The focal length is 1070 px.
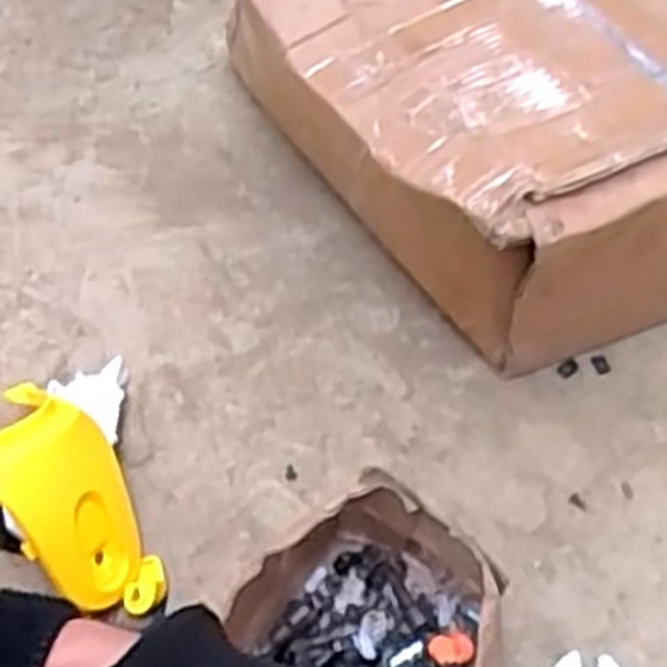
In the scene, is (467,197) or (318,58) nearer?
(467,197)

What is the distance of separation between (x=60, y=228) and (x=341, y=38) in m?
0.31

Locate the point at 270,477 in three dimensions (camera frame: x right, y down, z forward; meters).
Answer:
(-0.049, 0.109, 0.829)

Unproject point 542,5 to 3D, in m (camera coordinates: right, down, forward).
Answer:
(0.158, -0.248, 0.806)

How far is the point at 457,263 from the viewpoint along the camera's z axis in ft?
2.60

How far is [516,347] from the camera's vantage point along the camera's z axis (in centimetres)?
83.8

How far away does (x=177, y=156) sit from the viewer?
38.78 inches

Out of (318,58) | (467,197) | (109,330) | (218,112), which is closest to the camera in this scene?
(467,197)

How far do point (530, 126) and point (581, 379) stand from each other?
24.5 cm

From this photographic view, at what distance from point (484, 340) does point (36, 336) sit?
0.37 meters

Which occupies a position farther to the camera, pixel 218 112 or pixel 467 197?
pixel 218 112

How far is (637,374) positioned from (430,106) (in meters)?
0.30

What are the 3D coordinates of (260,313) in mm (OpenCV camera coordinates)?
(-62, -18, 904)

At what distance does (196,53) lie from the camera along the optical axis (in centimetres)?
105.6

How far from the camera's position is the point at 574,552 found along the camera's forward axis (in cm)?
81.5

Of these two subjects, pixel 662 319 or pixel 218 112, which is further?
pixel 218 112

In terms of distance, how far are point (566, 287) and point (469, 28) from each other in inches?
8.07

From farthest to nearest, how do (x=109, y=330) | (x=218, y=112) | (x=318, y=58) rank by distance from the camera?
(x=218, y=112), (x=109, y=330), (x=318, y=58)

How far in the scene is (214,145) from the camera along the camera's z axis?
991mm

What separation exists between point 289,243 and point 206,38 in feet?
0.90

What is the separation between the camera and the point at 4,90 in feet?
3.35

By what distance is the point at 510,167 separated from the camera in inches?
28.21

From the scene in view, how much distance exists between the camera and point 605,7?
0.82 metres
